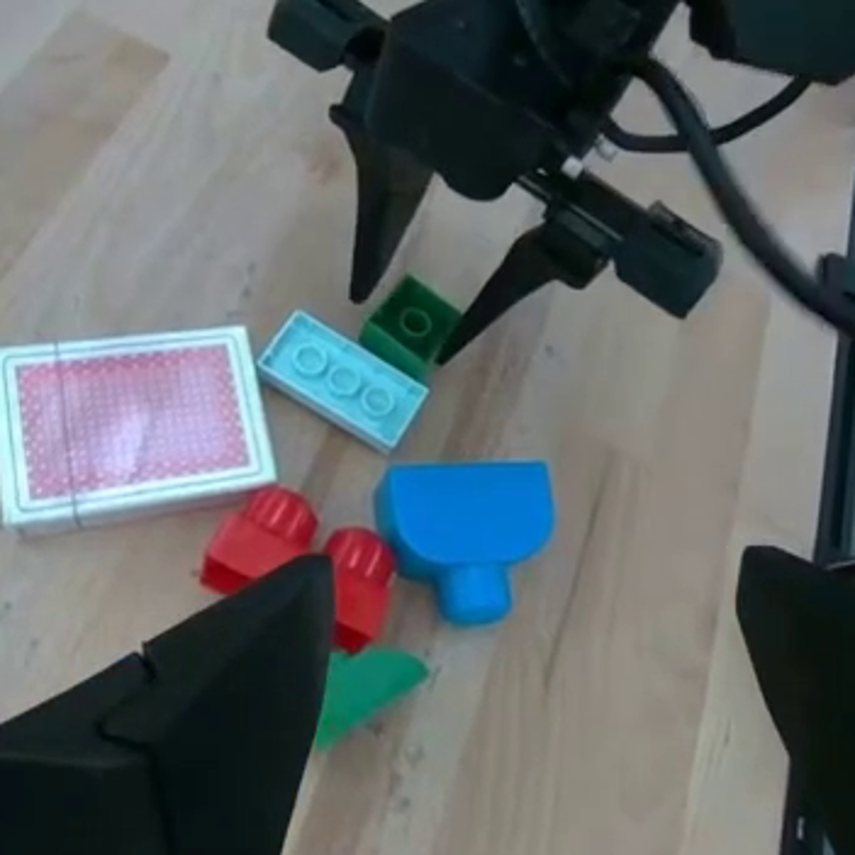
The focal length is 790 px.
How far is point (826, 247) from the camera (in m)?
0.460
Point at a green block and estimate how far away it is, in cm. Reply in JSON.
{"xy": [408, 330], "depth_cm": 32.7}
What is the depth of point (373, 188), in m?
0.296
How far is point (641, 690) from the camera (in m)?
0.319
